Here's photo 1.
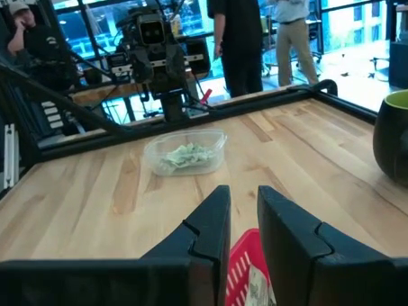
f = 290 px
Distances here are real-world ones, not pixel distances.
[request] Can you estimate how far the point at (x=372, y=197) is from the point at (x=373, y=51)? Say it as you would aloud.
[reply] four thousand nine hundred eighty-eight millimetres
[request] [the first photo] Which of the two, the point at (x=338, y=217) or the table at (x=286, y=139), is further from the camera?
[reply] the table at (x=286, y=139)
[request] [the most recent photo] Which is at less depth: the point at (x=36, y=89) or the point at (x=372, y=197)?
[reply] the point at (x=372, y=197)
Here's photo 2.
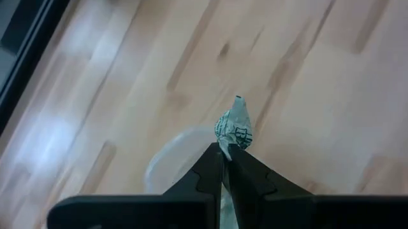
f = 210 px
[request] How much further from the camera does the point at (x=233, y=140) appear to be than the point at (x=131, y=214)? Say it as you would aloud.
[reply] eighty-three millimetres
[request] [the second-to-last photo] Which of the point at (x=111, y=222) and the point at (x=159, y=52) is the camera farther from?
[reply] the point at (x=159, y=52)
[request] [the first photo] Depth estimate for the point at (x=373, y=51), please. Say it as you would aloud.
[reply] four thousand three hundred eighty-five millimetres
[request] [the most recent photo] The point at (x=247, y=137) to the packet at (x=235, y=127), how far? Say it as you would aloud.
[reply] nine millimetres
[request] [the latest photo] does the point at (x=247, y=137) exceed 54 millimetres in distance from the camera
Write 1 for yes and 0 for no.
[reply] 1
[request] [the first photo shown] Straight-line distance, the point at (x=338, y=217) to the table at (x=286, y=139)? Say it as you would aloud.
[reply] two hundred forty-six millimetres
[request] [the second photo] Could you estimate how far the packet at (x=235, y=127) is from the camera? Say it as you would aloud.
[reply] one hundred twenty-two millimetres
